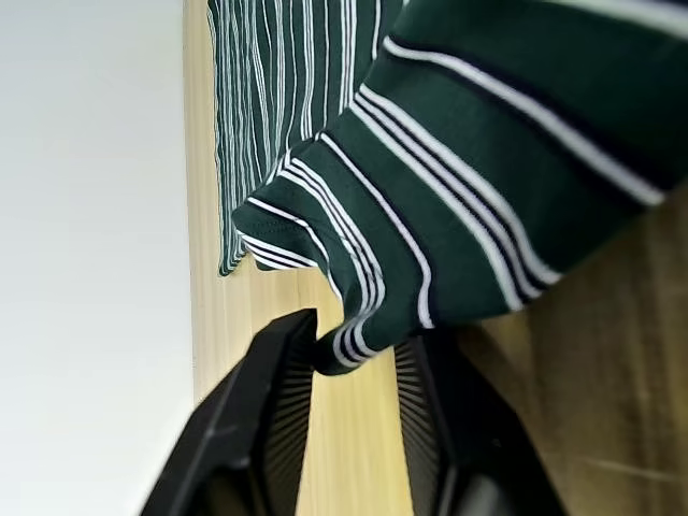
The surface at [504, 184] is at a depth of 6.7 cm.
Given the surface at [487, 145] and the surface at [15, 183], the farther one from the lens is the surface at [15, 183].
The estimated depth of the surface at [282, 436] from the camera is 6.2 cm.
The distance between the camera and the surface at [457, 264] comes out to 7.7 cm.
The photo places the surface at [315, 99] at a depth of 13.3 cm.
